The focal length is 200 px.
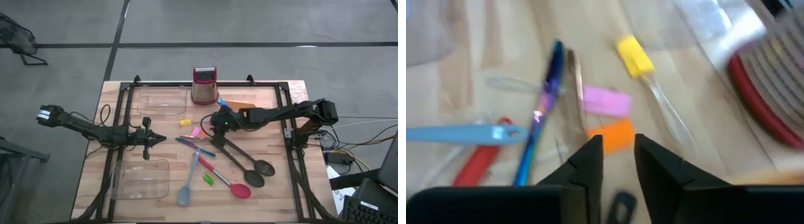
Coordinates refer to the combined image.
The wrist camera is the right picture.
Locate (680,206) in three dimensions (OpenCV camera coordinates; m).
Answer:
(0.022, 0.027, 0.058)

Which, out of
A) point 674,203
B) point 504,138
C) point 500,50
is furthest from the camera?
point 500,50

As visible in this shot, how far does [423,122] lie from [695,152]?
0.337m

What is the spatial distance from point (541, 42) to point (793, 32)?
28.7 cm

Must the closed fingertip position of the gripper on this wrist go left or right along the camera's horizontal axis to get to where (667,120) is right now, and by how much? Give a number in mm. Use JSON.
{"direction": "right", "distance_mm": 73}

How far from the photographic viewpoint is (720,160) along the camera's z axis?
9.70 inches

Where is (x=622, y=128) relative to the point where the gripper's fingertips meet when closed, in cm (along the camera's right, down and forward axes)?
(1.3, 0.2, 14.0)

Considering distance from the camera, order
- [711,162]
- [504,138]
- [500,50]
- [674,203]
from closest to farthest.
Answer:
[674,203]
[504,138]
[711,162]
[500,50]

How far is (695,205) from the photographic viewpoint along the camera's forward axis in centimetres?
5.0

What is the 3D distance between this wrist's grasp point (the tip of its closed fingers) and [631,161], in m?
0.143

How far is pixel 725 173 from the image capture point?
24.1cm

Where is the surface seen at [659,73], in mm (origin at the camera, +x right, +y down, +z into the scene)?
(77, -53, 278)

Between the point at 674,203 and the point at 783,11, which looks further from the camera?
the point at 783,11

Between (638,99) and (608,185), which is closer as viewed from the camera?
(608,185)

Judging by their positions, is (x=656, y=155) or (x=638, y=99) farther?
(x=638, y=99)

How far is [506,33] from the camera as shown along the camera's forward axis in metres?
0.296

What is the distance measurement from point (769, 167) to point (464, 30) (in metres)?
0.452

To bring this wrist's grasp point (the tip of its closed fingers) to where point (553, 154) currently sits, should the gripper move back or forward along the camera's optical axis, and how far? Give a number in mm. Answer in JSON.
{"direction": "forward", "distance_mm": 126}

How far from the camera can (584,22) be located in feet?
1.002

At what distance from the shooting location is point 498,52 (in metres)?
0.283

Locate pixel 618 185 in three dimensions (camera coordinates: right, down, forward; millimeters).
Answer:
(17, 85, 234)

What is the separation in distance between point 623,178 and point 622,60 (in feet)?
0.510

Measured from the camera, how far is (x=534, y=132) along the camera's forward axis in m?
0.239

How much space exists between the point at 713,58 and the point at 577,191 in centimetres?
30.1

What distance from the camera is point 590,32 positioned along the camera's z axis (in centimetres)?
29.9

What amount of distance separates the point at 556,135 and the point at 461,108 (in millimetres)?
126

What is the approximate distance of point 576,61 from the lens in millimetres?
279
